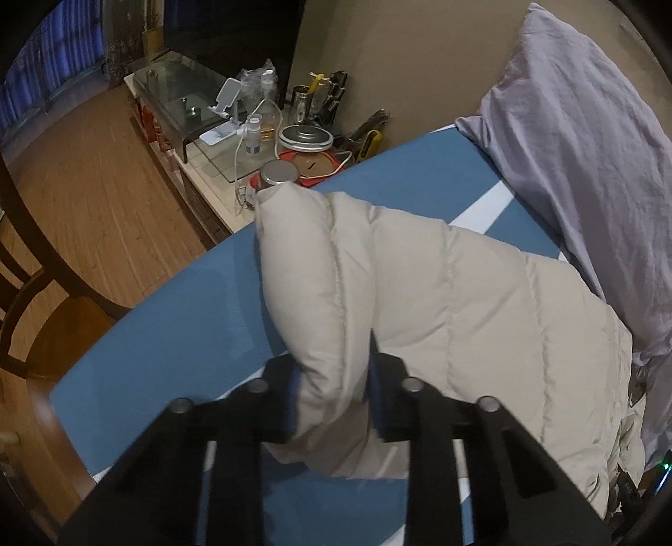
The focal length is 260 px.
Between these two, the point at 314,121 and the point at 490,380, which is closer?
the point at 490,380

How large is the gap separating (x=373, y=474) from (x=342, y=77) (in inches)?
29.48

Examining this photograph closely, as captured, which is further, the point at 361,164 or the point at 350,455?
the point at 361,164

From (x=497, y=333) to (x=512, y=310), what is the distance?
2.9 centimetres

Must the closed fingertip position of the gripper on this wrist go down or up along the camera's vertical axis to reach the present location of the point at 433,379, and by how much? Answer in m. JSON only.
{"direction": "down", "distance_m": 0.022}

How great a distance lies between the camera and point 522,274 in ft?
0.585

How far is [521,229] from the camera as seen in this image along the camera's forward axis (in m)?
0.246

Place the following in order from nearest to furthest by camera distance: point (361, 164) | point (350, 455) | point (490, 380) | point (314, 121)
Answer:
point (350, 455) < point (490, 380) < point (361, 164) < point (314, 121)

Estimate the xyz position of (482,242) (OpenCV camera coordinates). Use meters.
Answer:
(0.118, -0.026, 0.180)

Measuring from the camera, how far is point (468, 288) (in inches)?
6.21

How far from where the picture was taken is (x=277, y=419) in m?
0.066

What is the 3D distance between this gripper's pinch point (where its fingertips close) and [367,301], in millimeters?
32

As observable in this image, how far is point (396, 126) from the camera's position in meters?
0.563

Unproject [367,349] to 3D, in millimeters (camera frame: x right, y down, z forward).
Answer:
(14, 31, 103)

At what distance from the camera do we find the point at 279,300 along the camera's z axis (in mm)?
106

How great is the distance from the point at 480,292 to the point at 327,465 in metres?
0.144

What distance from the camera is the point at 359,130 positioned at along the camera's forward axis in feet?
1.984

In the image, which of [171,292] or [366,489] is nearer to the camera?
[366,489]

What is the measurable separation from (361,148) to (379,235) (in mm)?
554

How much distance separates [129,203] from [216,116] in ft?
2.395

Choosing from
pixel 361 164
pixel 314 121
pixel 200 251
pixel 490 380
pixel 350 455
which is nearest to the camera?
pixel 350 455

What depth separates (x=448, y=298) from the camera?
0.151 meters

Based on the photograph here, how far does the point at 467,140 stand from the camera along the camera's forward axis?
0.303 m

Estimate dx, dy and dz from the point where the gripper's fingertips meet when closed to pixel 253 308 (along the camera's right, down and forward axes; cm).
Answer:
(-4.7, -1.6, 1.3)

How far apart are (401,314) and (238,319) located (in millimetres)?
92

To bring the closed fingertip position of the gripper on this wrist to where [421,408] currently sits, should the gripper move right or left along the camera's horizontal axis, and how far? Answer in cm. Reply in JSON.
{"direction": "right", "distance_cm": 2.6}

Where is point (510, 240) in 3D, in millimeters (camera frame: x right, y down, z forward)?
(189, -38, 229)
